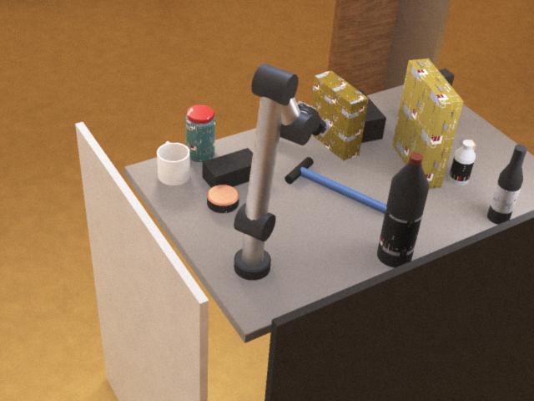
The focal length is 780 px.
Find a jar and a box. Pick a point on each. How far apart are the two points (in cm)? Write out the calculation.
Jar: at (200, 133), depth ≈ 213.4 cm
Box: at (229, 169), depth ≈ 209.9 cm
Difference across the image ≈ 12.8 cm
Depth difference = 213.4 - 209.9 = 3.5 cm
Straight-line distance = √(difference across the image² + depth difference²) = √(12.8² + 3.5²) = 13.3 cm
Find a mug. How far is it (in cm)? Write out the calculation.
Location: (173, 164)
Opposite edges: (173, 143), (173, 185)
Span in pixels = 185 - 143 = 42 px
True span ≈ 11.9 cm
Depth = focal length · true span / span in pixels = 780 · 11.9 / 42 = 221.0 cm
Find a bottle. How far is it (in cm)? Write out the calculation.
Location: (462, 164)
Opposite edges: (457, 185), (469, 140)
Span in pixels = √((469 - 457)² + (185 - 140)²) = 47 px
True span ≈ 13.4 cm
Depth = focal length · true span / span in pixels = 780 · 13.4 / 47 = 222.4 cm
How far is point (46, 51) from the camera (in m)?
4.362
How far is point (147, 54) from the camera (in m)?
4.397
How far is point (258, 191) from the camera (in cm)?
172.3
